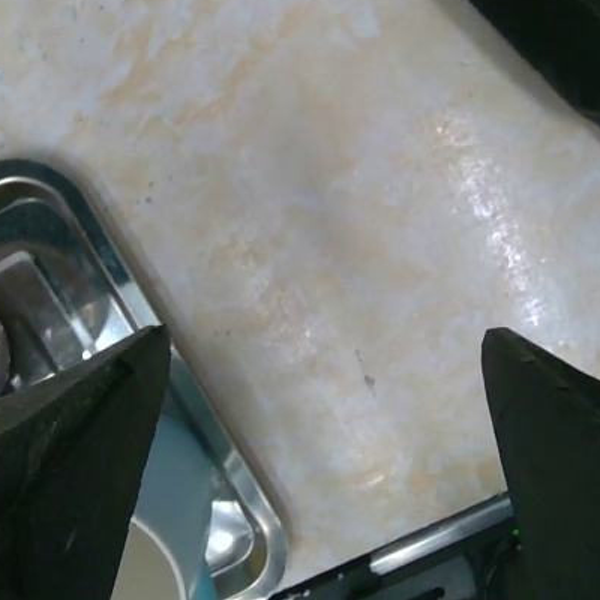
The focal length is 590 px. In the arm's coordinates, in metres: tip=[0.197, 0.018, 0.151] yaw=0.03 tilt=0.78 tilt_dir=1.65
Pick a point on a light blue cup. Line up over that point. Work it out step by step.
Light blue cup: at (162, 576)
Where the gripper would land: (342, 273)
Error right in the image ≈ -0.060 m
Error up in the image ≈ -0.097 m
Image right, in the arm's axes = (cos(yaw), sin(yaw)) = (cos(0.03), sin(0.03)) = (1.000, 0.030)
Image up, in the arm's axes = (-sin(yaw), cos(yaw)) = (-0.030, 1.000)
Move = error right × image right + error up × image up = -0.060 × (1.000, 0.030) + (-0.097) × (-0.030, 1.000) = (-0.057, -0.099) m
New position = tip + move = (0.197, 0.018) + (-0.057, -0.099) = (0.140, -0.081) m
Length of the move = √((-0.057)² + (-0.099)²) = 0.114 m
Lined up before moving (within 0.02 m)? 0.114 ≥ 0.02, so no
